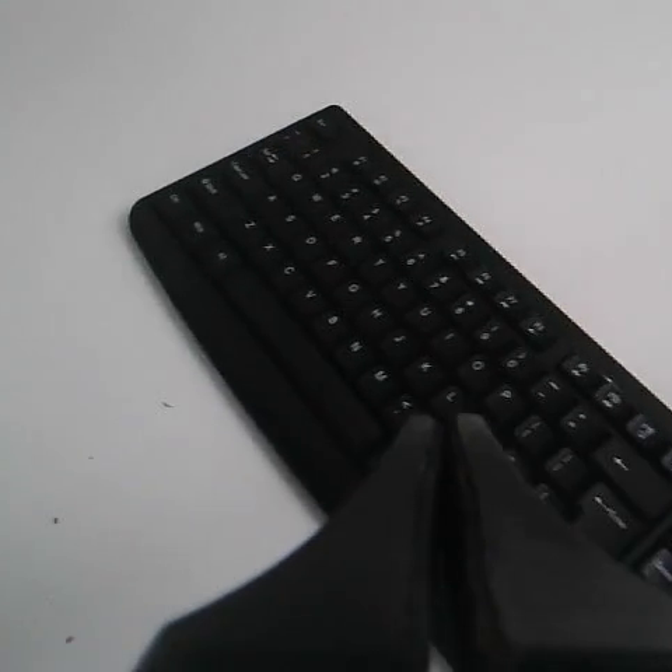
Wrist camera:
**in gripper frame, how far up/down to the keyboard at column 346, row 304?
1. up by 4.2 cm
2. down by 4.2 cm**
2

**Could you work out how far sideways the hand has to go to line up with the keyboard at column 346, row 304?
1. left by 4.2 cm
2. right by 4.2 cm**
1

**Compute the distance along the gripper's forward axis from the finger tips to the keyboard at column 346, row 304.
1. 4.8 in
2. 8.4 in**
2

